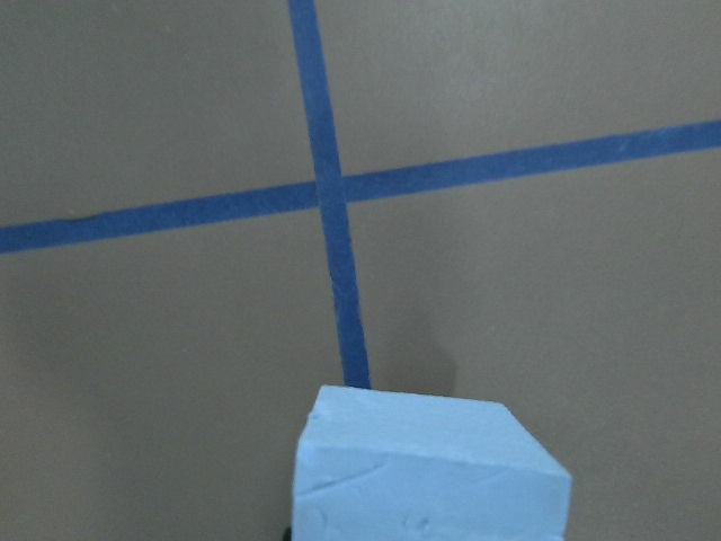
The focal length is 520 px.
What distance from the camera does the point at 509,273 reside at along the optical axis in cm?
20.6

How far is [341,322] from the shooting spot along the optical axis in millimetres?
208

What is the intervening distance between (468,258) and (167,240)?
4.75 inches

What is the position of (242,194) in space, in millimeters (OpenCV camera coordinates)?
(-47, -30, 208)

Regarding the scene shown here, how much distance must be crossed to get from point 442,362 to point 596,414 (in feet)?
0.211

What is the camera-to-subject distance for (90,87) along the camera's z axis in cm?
20.9

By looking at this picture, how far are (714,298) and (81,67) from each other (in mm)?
269

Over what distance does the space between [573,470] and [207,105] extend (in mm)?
206

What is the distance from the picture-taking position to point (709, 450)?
0.205 metres

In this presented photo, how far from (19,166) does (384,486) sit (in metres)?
0.193

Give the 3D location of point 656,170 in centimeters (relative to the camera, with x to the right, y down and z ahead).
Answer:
(11.7, -3.9, 20.5)

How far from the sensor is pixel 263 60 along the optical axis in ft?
0.680

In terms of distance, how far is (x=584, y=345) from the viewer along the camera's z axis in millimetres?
206

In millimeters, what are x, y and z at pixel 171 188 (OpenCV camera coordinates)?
(-76, -32, 209)

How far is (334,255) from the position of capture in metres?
0.207

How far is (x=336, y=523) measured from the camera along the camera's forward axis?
0.120 meters

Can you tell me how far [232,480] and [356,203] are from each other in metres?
0.122

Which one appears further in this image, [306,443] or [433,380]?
[433,380]

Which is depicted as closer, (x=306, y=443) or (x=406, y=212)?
(x=306, y=443)

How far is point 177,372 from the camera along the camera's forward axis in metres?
0.209
